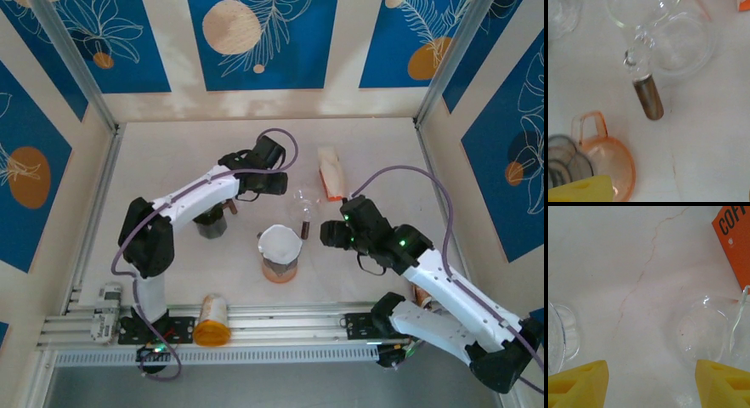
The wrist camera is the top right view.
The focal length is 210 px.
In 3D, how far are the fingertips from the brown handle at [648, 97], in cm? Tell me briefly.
It measures 13.0 cm.

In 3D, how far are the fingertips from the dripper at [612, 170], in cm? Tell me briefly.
It measures 21.3 cm.

